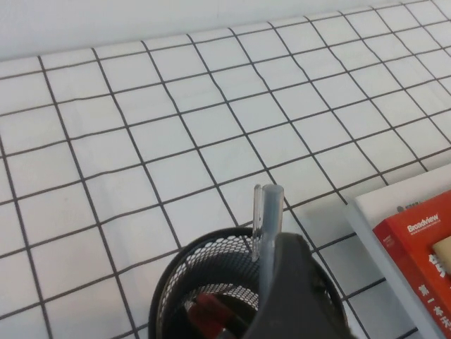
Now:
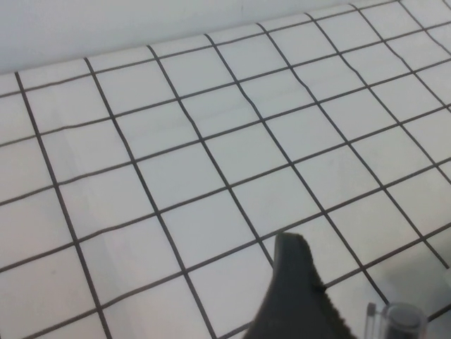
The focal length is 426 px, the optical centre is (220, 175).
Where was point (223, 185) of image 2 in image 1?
[193, 146]
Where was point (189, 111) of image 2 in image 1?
[170, 92]
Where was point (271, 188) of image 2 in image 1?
[229, 151]
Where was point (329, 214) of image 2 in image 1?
[270, 170]
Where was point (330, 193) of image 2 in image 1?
[272, 157]
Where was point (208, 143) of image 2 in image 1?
[184, 116]
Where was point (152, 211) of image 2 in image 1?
[139, 162]
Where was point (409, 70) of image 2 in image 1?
[344, 70]
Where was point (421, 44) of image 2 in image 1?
[357, 51]
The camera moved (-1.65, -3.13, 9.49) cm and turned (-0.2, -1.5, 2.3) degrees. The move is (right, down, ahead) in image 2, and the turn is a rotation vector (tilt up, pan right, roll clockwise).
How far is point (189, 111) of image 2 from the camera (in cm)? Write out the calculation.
In image 1: (170, 92)
Lens distortion: small
Corrected for the turn = (170, 92) rotated by (0.2, 1.5, -2.3) degrees = (178, 93)
Disparity in y = 93 - 111 = -18 px
Pixels from centre = 93 - 175 = -82 px
Depth = (focal length × move down - pixels from centre × move ahead) / disparity = (426 × (-3.13) - (-82) × 9.49) / (-18) = (-1333.38 - (-778.18)) / (-18) = -555.2 / (-18) = 30.8 cm
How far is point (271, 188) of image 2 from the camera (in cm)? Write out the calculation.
In image 1: (229, 151)
Lens distortion: small
Corrected for the turn = (229, 151) rotated by (0.2, 1.5, -2.3) degrees = (239, 149)
Disparity in y = 149 - 188 = -39 px
Pixels from centre = 149 - 175 = -26 px
Depth = (focal length × move down - pixels from centre × move ahead) / disparity = (426 × (-3.13) - (-26) × 9.49) / (-39) = (-1333.38 - (-246.74)) / (-39) = -1086.64 / (-39) = 27.9 cm
